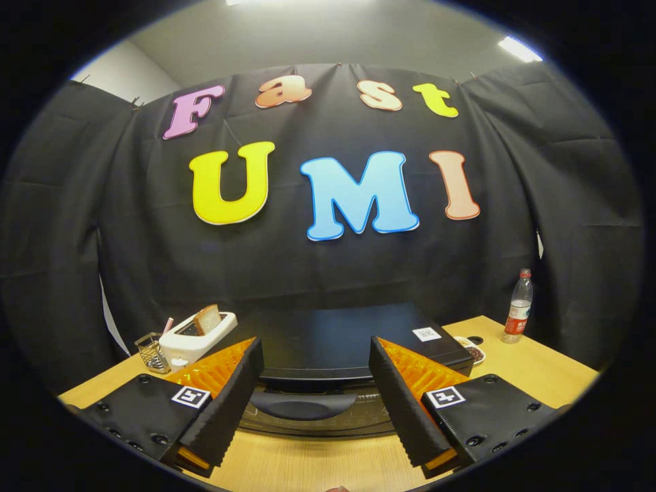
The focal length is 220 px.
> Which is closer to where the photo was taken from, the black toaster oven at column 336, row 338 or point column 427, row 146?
black toaster oven at column 336, row 338
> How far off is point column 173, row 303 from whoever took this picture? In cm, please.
62.6
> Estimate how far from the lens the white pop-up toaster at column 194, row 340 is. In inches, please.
12.4
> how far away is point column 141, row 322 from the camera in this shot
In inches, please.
22.5
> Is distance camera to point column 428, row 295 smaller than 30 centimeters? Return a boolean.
false
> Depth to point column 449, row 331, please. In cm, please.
53.2
